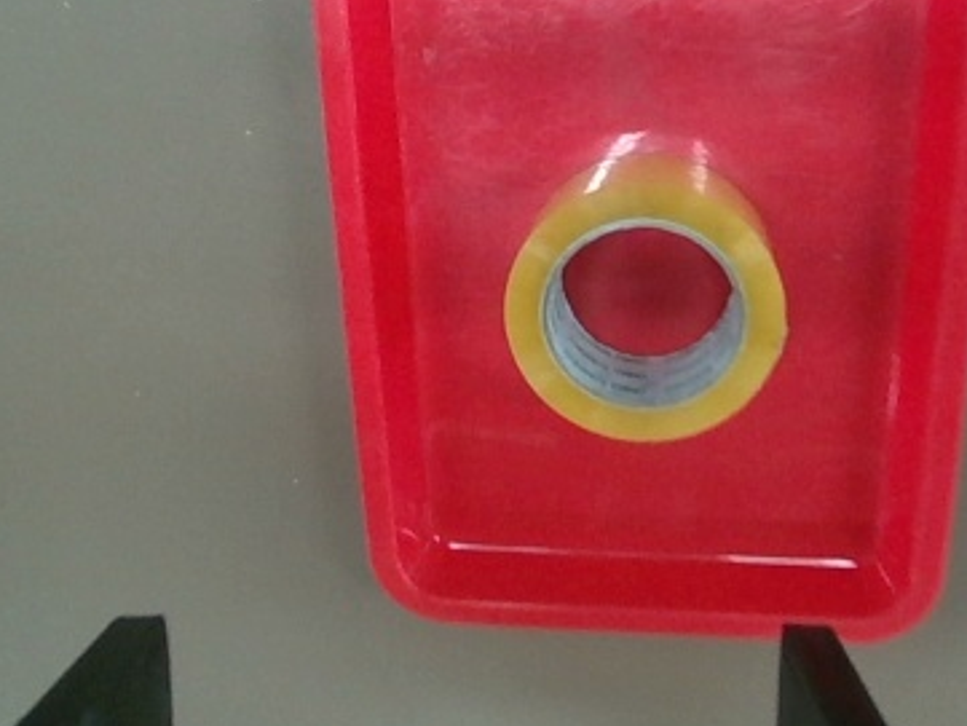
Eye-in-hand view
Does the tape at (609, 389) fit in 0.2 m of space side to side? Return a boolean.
true
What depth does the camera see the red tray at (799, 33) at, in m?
approximately 0.418 m
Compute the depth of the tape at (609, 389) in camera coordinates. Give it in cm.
approximately 43.9 cm
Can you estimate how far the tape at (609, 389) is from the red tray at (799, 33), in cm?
approximately 16.6 cm
